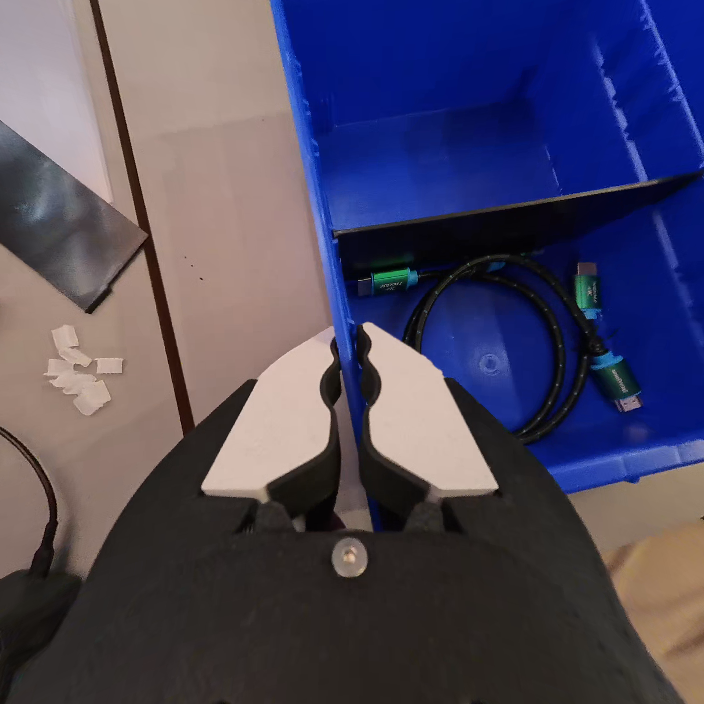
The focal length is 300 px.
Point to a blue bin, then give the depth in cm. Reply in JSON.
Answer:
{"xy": [438, 160], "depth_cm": 22.7}

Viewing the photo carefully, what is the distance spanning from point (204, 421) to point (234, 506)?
0.091 ft

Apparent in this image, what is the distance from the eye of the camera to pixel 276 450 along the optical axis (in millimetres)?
71

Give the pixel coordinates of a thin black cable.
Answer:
(51,495)

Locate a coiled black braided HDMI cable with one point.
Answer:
(561,343)

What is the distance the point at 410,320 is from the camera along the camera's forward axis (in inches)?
7.85

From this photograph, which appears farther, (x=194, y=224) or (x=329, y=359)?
(x=194, y=224)

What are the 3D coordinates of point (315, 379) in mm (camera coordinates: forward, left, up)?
(93, 12, -9)

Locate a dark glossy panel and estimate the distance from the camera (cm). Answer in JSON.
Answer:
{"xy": [57, 236], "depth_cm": 22.7}

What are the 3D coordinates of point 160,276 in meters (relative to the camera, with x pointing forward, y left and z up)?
(0.229, 0.149, 0.058)

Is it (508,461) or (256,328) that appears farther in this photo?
(256,328)

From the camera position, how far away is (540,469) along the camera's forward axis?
2.64 inches

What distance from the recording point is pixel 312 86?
19.7cm

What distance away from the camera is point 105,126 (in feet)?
0.79

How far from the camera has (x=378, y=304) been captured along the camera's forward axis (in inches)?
8.21

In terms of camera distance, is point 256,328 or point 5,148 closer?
point 256,328

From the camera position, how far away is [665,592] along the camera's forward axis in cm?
21.5

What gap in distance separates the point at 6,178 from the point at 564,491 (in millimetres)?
437

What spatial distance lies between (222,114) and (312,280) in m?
0.16

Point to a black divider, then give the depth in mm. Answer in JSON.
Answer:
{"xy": [495, 224], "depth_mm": 161}

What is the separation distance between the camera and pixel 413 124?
23.1 centimetres

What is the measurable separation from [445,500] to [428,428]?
1.9 centimetres
